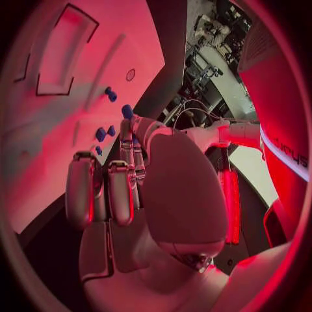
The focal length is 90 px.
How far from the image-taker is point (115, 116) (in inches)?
7.90

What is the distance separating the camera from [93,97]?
4.18 inches

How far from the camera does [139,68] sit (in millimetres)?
143

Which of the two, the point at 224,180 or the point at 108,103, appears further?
the point at 224,180

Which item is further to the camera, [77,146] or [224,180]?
[224,180]

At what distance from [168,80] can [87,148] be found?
35.0 centimetres

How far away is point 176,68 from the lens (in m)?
0.268

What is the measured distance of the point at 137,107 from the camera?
26.9 cm

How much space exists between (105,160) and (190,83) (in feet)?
2.137

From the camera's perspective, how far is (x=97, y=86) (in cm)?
9.8

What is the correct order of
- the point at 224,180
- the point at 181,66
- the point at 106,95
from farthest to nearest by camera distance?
the point at 224,180 → the point at 181,66 → the point at 106,95

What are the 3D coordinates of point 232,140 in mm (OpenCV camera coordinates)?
(423, -68, 356)

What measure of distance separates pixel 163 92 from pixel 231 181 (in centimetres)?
60.2

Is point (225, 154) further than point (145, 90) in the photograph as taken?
Yes

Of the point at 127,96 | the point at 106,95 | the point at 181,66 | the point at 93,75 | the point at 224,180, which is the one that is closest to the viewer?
the point at 93,75

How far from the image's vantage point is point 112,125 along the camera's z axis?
0.211 metres

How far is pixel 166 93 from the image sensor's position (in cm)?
42.2

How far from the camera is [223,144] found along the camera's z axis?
1.298 feet

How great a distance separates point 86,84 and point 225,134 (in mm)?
550

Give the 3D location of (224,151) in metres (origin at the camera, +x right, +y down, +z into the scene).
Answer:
(0.523, -0.024, 0.530)

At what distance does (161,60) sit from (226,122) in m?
0.415

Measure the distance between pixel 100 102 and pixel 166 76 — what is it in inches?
9.68

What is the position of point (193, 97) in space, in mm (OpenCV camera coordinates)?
(294, -344, 547)
